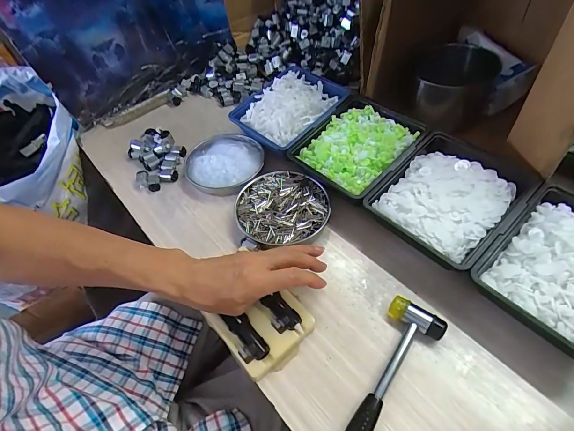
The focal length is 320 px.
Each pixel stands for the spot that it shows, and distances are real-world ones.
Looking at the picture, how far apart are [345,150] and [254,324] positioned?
0.882 feet

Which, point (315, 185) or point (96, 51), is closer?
point (315, 185)

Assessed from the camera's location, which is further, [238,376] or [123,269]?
[238,376]

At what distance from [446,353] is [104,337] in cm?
44.5

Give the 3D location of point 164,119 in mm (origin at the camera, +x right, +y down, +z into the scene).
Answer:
(-251, -197, 666)

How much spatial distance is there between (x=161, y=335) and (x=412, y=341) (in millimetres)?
341

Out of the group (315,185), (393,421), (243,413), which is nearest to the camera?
(393,421)

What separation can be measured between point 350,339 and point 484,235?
0.193 meters

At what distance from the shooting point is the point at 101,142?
0.635m

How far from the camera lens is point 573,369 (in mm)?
333

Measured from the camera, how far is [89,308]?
2.453ft

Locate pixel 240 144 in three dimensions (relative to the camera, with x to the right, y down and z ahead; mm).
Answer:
(-81, -124, 569)

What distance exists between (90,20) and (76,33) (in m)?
0.034

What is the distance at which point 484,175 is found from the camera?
40.8 cm

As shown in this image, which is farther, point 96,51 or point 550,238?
point 96,51

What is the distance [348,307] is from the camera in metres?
0.396

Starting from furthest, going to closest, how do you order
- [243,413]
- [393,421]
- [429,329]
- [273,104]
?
[273,104] → [243,413] → [429,329] → [393,421]

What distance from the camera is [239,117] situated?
1.874 feet

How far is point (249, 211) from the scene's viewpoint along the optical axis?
18.60 inches

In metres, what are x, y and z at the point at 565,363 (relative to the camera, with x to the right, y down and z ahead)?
(0.290, 0.154, 0.338)

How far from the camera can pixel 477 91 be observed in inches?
21.28

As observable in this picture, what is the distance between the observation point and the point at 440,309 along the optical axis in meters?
0.381

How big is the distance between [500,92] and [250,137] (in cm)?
43.4
